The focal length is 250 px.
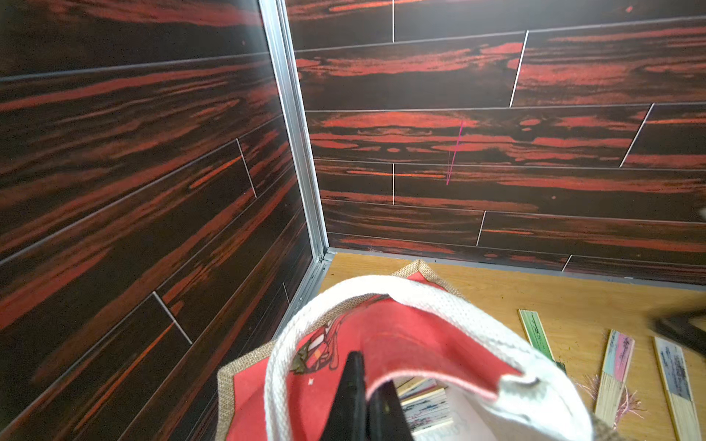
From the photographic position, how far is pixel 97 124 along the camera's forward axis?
0.805 ft

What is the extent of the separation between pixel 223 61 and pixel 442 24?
36.4cm

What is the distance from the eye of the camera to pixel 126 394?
0.293 meters

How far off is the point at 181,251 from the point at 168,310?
76mm

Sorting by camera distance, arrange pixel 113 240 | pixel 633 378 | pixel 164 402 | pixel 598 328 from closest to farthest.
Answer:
pixel 113 240, pixel 164 402, pixel 633 378, pixel 598 328

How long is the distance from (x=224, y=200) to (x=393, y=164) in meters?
0.359

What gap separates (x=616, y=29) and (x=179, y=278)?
29.21 inches

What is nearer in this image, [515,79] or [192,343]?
[192,343]

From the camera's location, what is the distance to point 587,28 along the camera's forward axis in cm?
38.8

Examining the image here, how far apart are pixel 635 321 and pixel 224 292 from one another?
2.640ft

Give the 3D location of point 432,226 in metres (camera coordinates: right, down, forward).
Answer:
(0.187, 0.007, 0.650)

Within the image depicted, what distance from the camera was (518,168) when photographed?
524mm

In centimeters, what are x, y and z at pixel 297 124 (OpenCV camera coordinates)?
(-14.8, -21.5, 57.1)

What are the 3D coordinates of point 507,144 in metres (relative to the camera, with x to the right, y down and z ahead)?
(0.297, -0.151, 0.503)

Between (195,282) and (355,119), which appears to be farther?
(355,119)

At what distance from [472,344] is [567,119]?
0.544 m

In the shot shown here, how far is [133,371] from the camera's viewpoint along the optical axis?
0.299m

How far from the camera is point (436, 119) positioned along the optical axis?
507 mm

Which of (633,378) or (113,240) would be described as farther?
(633,378)

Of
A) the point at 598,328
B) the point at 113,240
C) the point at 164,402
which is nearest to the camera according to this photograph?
the point at 113,240

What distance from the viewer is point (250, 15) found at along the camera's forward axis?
1.410ft

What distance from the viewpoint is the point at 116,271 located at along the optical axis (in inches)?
10.75

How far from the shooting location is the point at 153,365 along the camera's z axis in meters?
0.323
